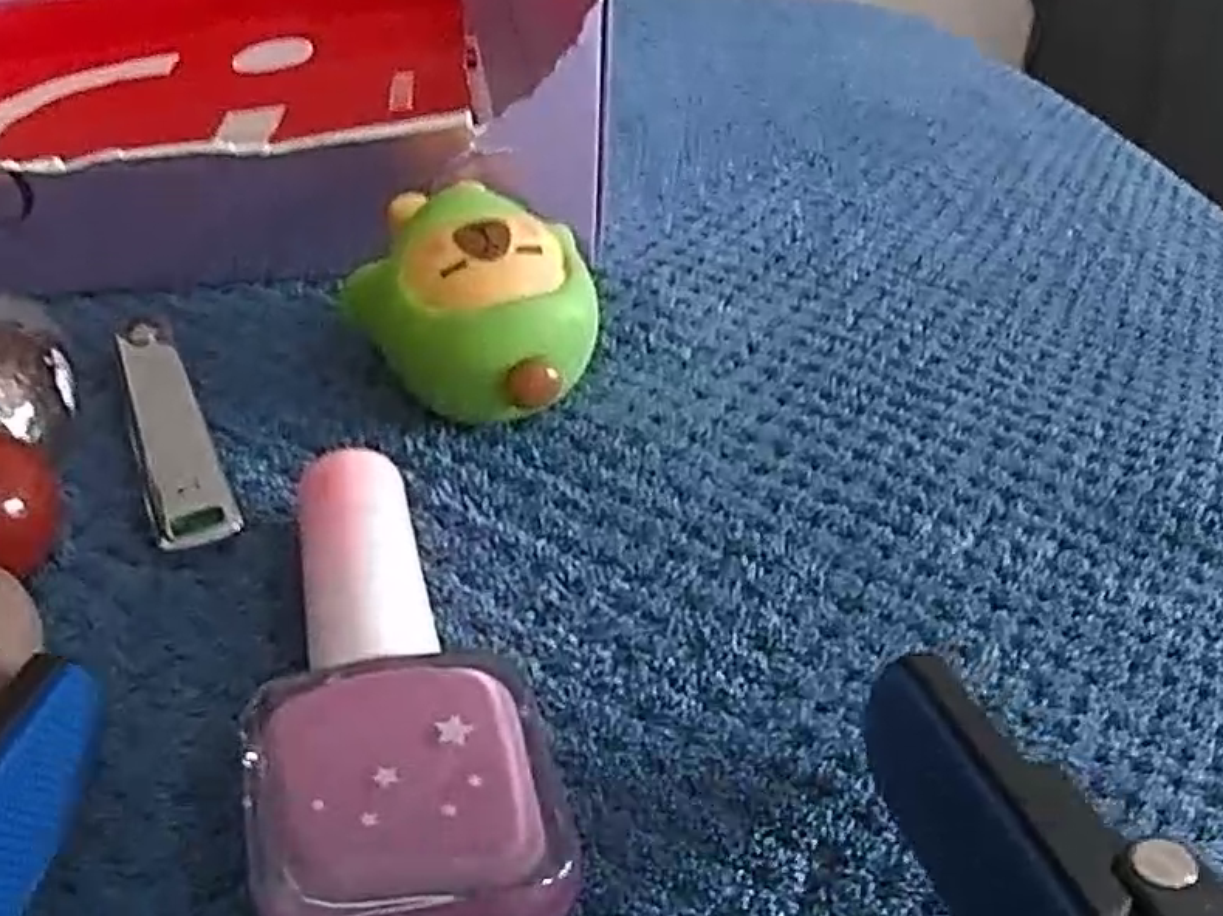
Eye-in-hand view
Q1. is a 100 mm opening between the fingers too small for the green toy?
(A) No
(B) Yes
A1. (A)

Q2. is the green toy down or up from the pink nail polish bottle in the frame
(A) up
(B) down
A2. (A)

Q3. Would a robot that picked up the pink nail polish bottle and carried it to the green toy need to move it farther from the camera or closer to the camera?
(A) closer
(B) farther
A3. (B)

